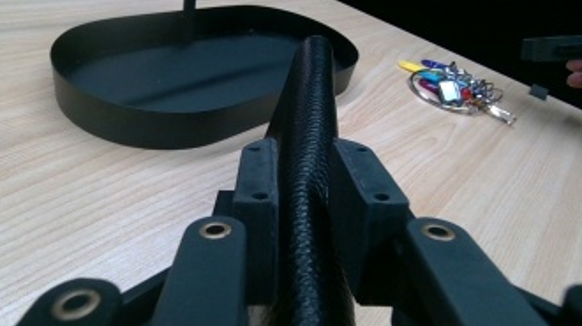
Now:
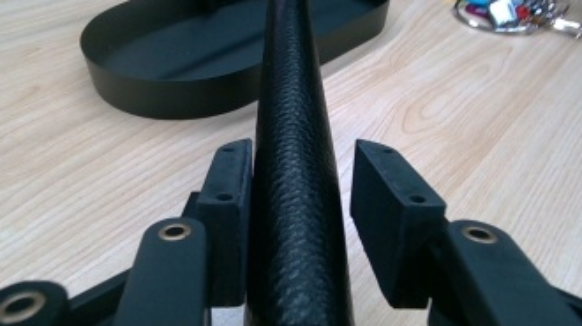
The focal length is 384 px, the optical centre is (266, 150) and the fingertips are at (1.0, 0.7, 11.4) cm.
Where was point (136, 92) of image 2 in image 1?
[102, 113]
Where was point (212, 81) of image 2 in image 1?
[182, 116]
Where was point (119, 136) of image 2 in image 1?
[78, 157]
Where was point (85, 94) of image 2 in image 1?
[45, 106]
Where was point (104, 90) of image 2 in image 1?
[67, 106]
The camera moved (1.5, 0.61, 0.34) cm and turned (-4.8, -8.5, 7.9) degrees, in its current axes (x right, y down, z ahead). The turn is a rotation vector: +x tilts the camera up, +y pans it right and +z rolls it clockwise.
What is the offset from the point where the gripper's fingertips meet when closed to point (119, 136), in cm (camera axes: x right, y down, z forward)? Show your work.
Match in image 1: (78, 157)
Lens distortion: small
With the camera's turn undone = (78, 157) rotated by (4.8, 8.5, -7.9) degrees = (145, 146)
Parallax in x = 145 - 119 = 26 px
Pixels from centre = 145 - 266 = -121 px
Depth = (focal length · move right - pixels from centre · move ahead) / parallax = (384 · 1.5 - (-121) · 0.34) / 26 = (576 - (-41.14)) / 26 = 617.14 / 26 = 23.7 cm
Right of the camera = (x - centre x) · depth / focal length = (119 - 266) · 23.7 / 384 = -9.1 cm
Down from the camera = (y - centre y) · depth / focal length = (136 - 150) · 23.7 / 384 = -0.9 cm
From the fingertips = (right, down, depth) - fingertips = (-9.1, -0.9, 23.7) - (1.0, 0.7, 11.4) = (-10.1, -1.6, 12.3) cm
Between the fingers? no
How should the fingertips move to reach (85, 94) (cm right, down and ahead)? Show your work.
Match in image 1: (45, 106)
Lens distortion: small
With the camera's turn undone = (45, 106) rotated by (4.8, 8.5, -7.9) degrees = (108, 103)
Parallax in x = 108 - 85 = 23 px
Pixels from centre = 108 - 266 = -158 px
Depth = (focal length · move right - pixels from centre · move ahead) / parallax = (384 · 1.5 - (-158) · 0.34) / 23 = (576 - (-53.72)) / 23 = 629.72 / 23 = 27.4 cm
Right of the camera = (x - centre x) · depth / focal length = (85 - 266) · 27.4 / 384 = -12.9 cm
Down from the camera = (y - centre y) · depth / focal length = (94 - 150) · 27.4 / 384 = -4.0 cm
From the fingertips = (right, down, depth) - fingertips = (-12.9, -4.0, 27.4) - (1.0, 0.7, 11.4) = (-13.9, -4.7, 16.0) cm
Between the fingers? no
